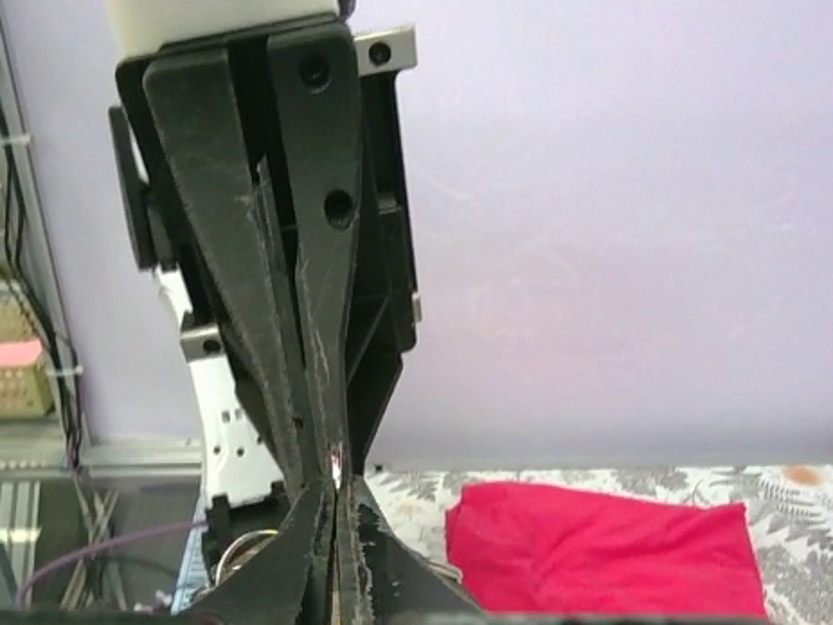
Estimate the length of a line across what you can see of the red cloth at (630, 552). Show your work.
Physical size ~ 30.3 cm
Edges: (447, 544), (754, 559)
Size in pixels = sqrt((754 - 447)**2 + (559 - 544)**2) = 307 px
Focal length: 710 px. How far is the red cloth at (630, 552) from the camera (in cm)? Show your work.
Distance = focal length * physical size / size in pixels = 710 * 30.3 / 307 = 70.1 cm
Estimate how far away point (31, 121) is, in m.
0.701
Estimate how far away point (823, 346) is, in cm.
84.9
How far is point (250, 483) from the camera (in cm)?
54.2
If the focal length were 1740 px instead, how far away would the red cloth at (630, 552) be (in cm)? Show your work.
Distance = focal length * physical size / size in pixels = 1740 * 30.3 / 307 = 171.7 cm
